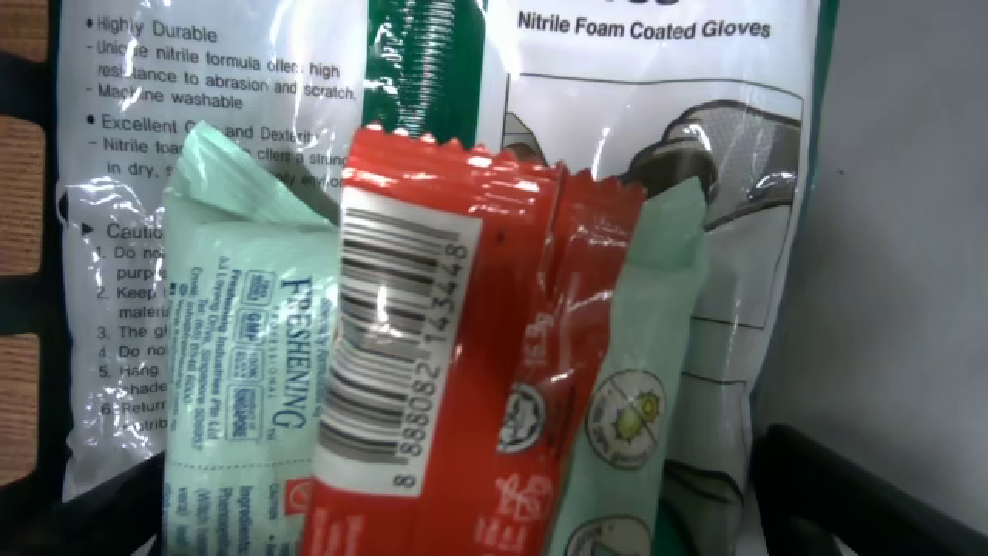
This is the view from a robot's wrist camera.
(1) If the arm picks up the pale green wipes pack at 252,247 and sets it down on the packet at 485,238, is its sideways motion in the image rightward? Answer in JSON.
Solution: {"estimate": "yes"}
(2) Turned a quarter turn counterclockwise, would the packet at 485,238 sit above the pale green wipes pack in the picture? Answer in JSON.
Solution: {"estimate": "yes"}
